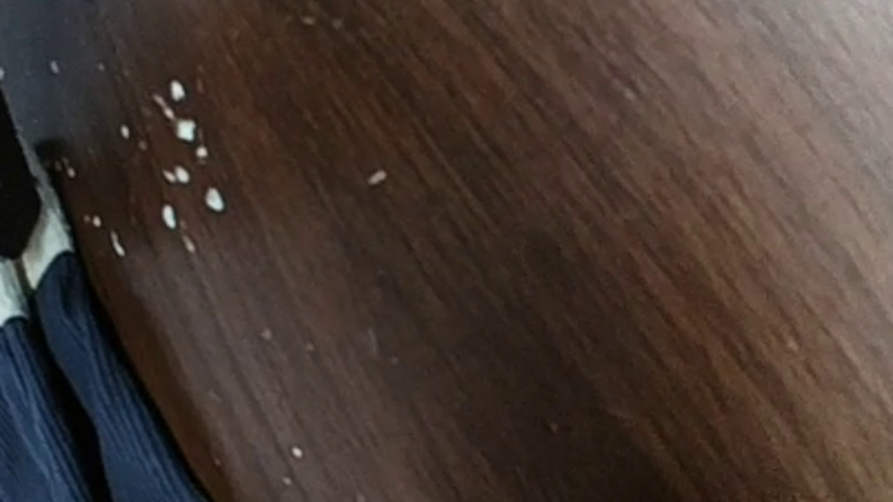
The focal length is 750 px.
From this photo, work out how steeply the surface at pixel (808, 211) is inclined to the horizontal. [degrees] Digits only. 0
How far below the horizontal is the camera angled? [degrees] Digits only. 61
